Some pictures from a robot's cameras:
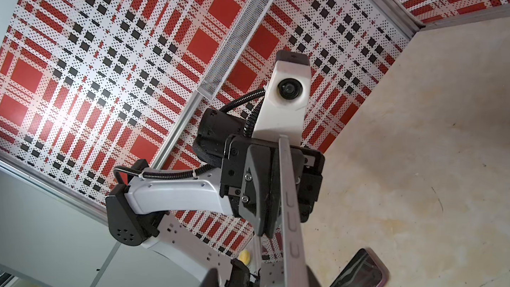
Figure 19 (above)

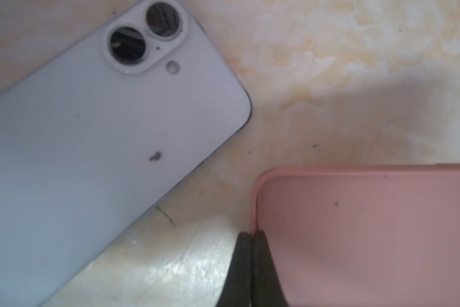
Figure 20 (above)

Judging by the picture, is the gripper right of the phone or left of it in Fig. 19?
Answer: Left
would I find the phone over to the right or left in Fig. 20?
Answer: Left
